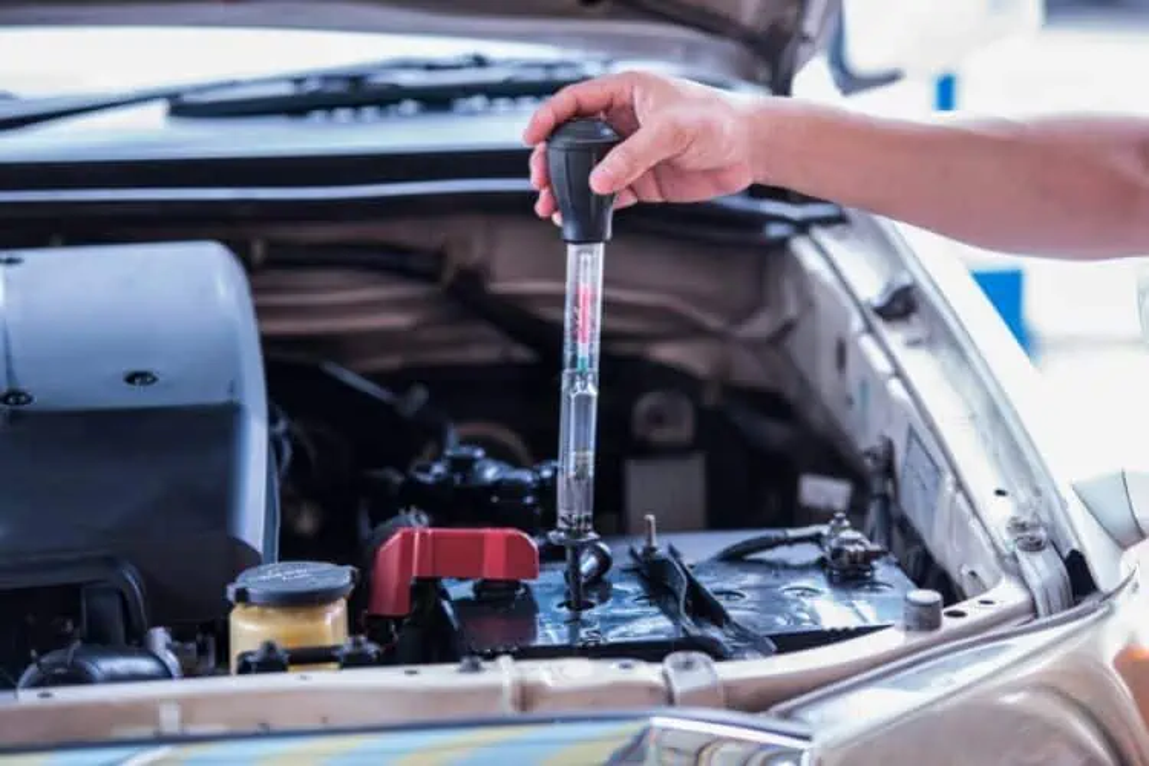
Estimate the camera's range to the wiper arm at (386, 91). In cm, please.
approximately 197 cm
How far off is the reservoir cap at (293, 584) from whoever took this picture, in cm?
approximately 131 cm
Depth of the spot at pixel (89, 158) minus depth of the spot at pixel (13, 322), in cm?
approximately 24 cm
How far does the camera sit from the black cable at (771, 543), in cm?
approximately 153 cm
